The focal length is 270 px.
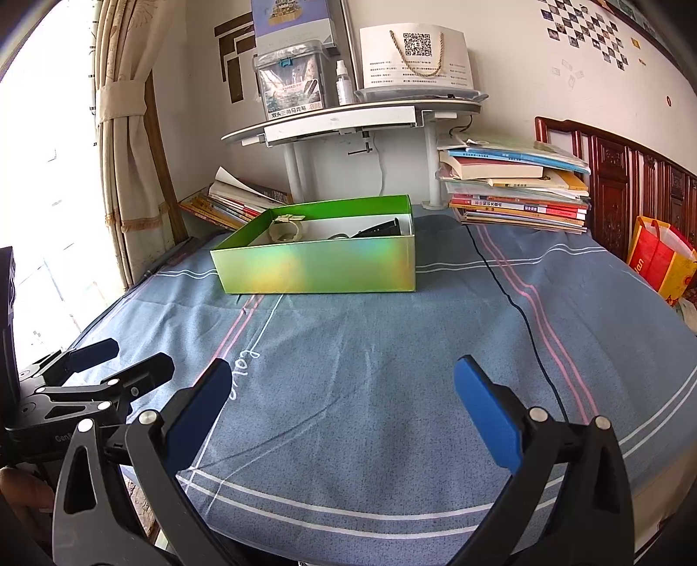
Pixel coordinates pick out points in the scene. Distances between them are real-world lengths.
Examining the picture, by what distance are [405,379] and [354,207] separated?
1.132 ft

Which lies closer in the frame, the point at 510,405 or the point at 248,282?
the point at 510,405

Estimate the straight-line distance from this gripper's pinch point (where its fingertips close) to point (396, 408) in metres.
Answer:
0.092

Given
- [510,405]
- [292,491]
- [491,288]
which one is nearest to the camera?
[510,405]

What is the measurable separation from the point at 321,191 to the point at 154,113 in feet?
1.705

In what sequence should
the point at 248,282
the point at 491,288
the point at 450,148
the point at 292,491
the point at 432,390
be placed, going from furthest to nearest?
1. the point at 450,148
2. the point at 248,282
3. the point at 491,288
4. the point at 432,390
5. the point at 292,491

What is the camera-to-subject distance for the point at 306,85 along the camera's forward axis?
1.428 feet

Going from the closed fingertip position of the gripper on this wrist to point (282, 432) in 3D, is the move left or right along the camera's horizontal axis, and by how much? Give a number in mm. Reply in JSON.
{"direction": "left", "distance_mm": 49}

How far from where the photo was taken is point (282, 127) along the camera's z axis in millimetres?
374

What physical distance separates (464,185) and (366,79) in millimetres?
309

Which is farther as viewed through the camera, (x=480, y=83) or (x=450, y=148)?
(x=480, y=83)

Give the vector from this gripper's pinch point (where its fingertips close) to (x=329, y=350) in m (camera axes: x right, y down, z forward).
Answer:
(-0.015, 0.029, 0.125)

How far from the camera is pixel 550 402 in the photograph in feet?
0.498

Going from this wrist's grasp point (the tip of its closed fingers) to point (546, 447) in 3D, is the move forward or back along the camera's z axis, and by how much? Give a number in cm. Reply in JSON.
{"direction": "back", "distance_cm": 8.3}

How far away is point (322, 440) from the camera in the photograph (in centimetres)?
17.1

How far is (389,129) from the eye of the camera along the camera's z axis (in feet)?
1.914

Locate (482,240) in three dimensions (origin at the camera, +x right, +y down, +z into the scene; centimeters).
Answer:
(22.9, -7.0, 40.3)

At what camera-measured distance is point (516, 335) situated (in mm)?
220

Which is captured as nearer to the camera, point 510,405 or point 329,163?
point 510,405

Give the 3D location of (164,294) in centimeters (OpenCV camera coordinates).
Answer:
(-33.2, 2.1, 41.2)

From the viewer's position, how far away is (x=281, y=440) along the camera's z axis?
17.3cm

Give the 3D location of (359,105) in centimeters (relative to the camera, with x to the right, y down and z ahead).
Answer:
(2.2, -27.3, 34.7)

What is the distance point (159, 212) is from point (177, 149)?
0.683ft

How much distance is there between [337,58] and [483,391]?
28.24 inches

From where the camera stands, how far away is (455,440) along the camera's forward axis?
0.153 meters

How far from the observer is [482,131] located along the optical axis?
0.531m

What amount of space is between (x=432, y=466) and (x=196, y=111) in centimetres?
93.3
